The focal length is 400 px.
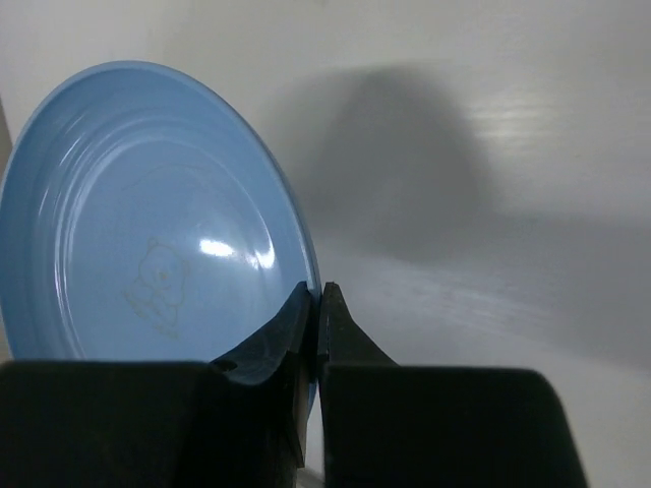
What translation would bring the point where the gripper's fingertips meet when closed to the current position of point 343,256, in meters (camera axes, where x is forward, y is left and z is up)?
(0.132, -0.012, 0.008)

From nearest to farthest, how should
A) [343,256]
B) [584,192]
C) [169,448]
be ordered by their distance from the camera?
[169,448], [584,192], [343,256]

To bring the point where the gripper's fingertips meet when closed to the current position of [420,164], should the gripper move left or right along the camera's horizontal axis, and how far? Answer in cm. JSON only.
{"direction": "right", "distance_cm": 5.6}

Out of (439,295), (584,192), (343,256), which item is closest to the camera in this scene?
(584,192)

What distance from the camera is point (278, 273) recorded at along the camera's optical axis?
16.5cm

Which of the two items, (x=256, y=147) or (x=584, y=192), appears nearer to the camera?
(x=256, y=147)

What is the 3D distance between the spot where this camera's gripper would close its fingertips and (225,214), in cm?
5.5

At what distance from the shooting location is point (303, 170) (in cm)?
28.2

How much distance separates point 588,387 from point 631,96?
5.79 inches

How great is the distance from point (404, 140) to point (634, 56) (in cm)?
11.1

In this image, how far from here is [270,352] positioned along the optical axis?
0.082m

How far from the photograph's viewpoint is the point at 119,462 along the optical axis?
1.15 inches

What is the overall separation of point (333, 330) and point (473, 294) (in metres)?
0.162

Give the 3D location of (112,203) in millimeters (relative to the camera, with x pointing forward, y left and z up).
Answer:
(194, 109, 18)

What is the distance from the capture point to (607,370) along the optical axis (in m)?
0.203

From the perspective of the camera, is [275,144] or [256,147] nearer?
[256,147]

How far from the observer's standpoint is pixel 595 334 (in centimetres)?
20.2

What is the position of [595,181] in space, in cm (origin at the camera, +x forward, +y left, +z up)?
(18.7, -12.3, 2.8)

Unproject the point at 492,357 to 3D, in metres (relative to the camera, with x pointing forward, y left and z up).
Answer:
(0.237, -0.094, -0.069)

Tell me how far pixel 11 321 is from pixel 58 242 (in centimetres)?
5.0

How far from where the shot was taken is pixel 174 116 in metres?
0.169

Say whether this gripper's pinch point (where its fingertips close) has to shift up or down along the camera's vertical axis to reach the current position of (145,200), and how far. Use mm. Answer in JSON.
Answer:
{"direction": "up", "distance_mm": 38}

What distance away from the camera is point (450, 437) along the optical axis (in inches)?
1.18

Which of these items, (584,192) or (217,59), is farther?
(217,59)

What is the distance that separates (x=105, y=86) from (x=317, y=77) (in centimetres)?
13.1

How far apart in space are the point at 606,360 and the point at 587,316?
25 mm

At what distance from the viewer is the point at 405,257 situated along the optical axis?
0.254 m
